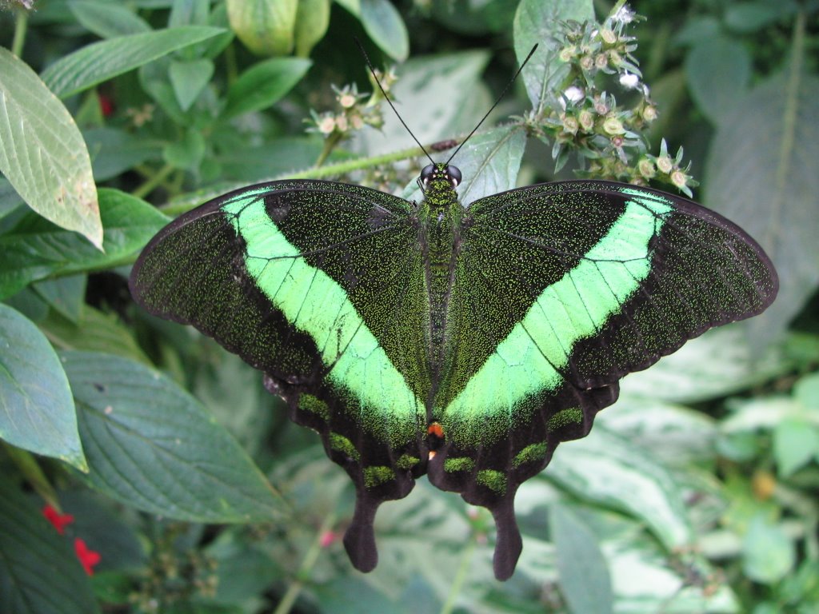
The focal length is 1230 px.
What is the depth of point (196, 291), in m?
0.179
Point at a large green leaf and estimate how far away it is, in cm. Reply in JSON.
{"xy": [162, 445], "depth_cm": 19.6}
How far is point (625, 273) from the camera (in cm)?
17.9
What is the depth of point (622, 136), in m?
0.177
